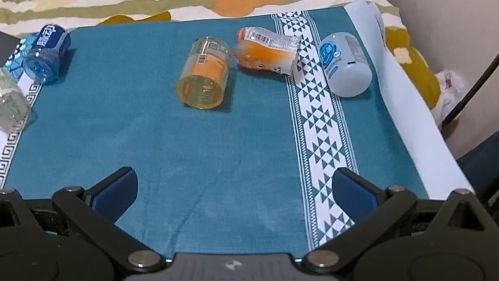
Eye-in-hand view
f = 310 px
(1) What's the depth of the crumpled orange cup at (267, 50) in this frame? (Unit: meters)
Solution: About 0.396 m.
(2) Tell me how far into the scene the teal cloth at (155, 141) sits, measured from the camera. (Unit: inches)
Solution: About 14.5 in.
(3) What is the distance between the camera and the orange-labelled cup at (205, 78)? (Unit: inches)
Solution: About 14.0 in.
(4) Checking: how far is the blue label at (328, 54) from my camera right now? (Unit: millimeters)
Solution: About 396 mm.
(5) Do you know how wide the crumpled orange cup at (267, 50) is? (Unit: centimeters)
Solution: About 5.6 cm.
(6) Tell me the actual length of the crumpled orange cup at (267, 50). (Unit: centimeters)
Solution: About 8.2 cm.
